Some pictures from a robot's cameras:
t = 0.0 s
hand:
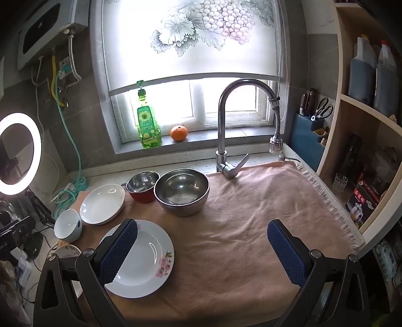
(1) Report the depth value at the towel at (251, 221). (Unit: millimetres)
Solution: 372
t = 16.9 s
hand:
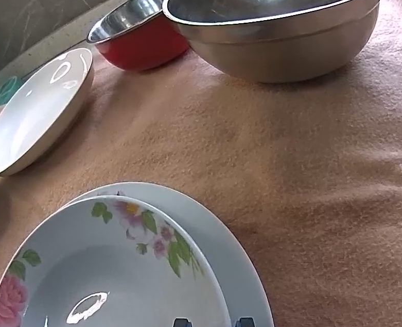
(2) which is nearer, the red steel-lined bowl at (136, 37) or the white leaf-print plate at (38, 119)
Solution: red steel-lined bowl
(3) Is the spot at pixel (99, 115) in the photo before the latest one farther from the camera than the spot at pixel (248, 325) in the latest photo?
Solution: Yes
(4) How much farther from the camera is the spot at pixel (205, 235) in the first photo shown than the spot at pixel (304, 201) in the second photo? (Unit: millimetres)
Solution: 191
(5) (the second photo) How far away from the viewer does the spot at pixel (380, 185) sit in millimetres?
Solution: 151
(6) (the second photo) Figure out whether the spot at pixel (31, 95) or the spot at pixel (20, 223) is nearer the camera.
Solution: spot at pixel (20, 223)
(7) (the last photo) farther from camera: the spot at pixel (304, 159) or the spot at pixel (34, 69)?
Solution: spot at pixel (34, 69)
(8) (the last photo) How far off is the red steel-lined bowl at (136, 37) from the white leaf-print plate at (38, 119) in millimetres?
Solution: 182
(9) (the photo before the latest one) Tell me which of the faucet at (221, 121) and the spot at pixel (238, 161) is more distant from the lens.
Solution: spot at pixel (238, 161)
